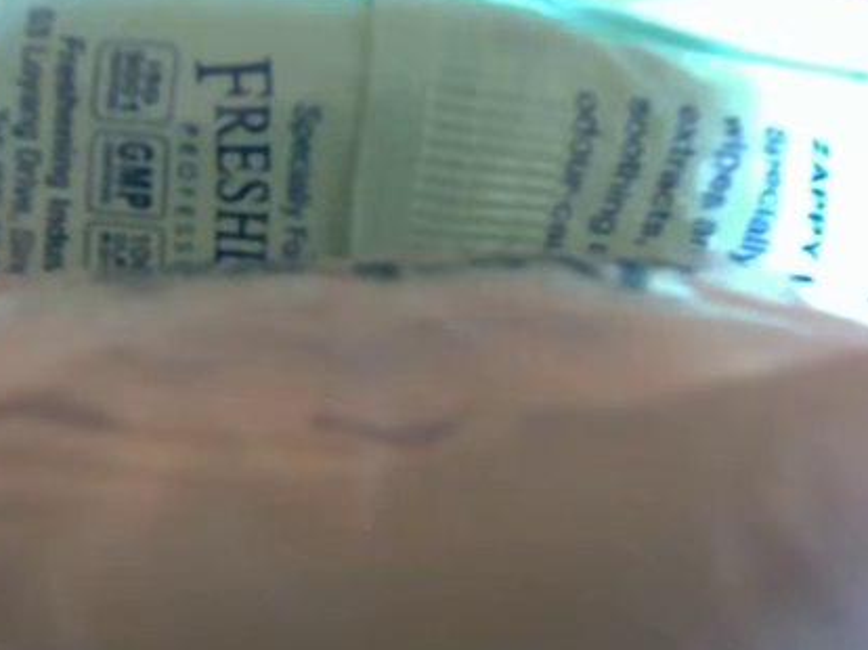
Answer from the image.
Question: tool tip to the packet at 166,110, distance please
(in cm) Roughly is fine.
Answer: 8

